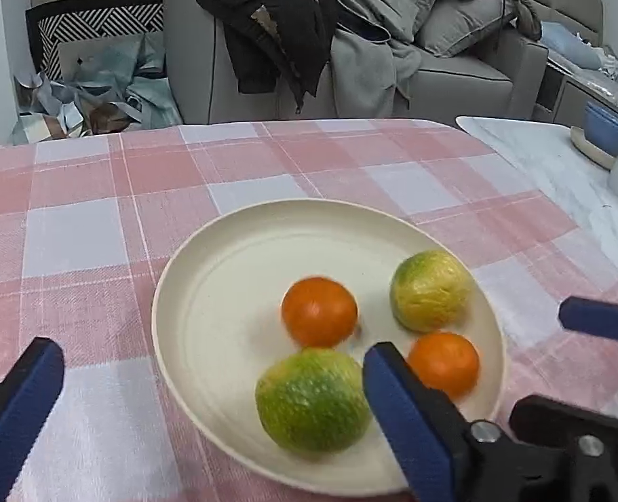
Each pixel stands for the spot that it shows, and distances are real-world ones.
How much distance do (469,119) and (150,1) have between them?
120.7 centimetres

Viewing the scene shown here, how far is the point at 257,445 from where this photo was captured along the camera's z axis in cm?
17.0

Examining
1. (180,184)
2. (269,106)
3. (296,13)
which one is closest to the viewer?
(180,184)

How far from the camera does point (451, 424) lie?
0.080 meters

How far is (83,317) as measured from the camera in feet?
0.674

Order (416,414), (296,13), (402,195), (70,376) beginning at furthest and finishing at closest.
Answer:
(296,13) > (402,195) > (70,376) > (416,414)

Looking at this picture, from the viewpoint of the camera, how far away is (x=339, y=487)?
0.153 metres

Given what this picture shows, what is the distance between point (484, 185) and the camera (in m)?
0.414

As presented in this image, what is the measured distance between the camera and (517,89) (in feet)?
4.570

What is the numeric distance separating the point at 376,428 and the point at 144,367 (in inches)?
4.75

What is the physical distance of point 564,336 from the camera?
268 mm

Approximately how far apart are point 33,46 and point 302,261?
1.438 m

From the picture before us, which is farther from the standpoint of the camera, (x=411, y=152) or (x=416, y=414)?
(x=411, y=152)

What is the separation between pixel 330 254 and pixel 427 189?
0.156 metres

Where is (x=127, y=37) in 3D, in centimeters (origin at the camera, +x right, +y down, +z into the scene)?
(-65.0, -81.3, 131.8)

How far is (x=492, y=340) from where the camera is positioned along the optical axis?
224 mm

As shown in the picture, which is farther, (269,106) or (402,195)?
(269,106)

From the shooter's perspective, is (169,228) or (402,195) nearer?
(169,228)

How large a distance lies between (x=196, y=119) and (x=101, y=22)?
0.657m

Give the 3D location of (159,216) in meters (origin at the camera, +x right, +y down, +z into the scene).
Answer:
(-0.106, -0.024, 0.284)

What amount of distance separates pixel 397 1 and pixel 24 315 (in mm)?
1349

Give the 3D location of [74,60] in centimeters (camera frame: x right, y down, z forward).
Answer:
(-84.6, -72.1, 126.3)

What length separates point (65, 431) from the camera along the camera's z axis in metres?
0.156
